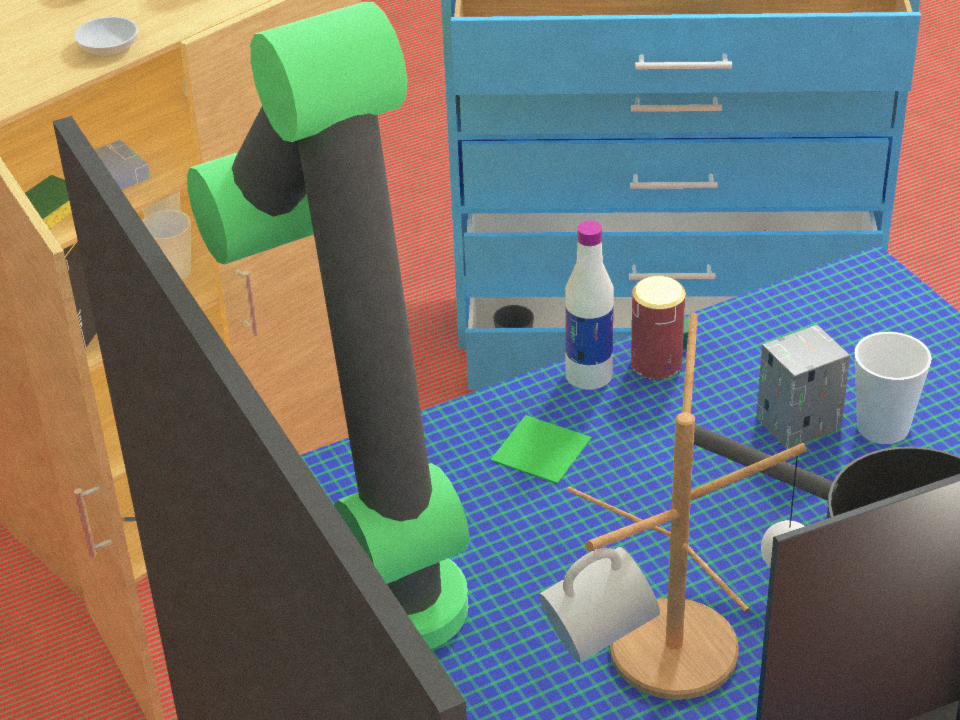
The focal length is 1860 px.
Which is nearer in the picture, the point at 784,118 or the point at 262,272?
the point at 262,272

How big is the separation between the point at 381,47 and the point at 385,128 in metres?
2.549

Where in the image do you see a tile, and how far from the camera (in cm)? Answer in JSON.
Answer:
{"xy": [541, 449], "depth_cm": 228.7}

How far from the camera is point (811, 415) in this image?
2.258 meters

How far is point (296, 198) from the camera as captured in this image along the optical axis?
6.069 ft

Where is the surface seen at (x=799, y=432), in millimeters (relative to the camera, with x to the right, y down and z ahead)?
(388, 88, 2267)

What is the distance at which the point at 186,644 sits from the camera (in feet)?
7.229

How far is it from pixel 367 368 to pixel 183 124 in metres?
1.207

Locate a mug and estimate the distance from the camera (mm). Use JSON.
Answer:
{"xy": [599, 602], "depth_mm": 1811}

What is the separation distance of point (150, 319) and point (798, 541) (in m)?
0.637

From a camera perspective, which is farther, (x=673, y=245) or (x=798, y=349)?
(x=673, y=245)

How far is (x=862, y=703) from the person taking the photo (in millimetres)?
1771

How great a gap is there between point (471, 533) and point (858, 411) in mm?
501

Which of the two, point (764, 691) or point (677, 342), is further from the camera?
point (677, 342)

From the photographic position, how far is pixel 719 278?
3.394 m

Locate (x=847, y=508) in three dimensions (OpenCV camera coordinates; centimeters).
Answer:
(41.9, 16.9, 212.5)

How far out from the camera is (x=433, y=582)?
2.030 metres

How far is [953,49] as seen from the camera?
4.418 metres

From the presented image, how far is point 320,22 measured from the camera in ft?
5.573
